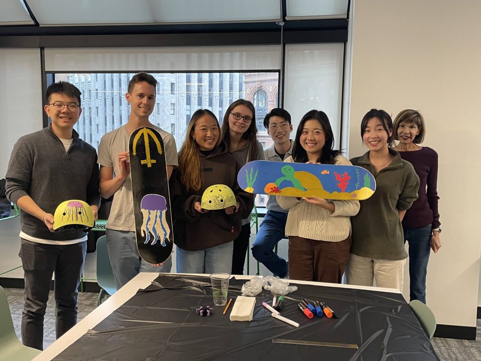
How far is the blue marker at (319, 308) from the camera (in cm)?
144.2
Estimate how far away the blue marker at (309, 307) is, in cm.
146.4
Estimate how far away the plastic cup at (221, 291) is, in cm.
151.5
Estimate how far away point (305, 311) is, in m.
1.43
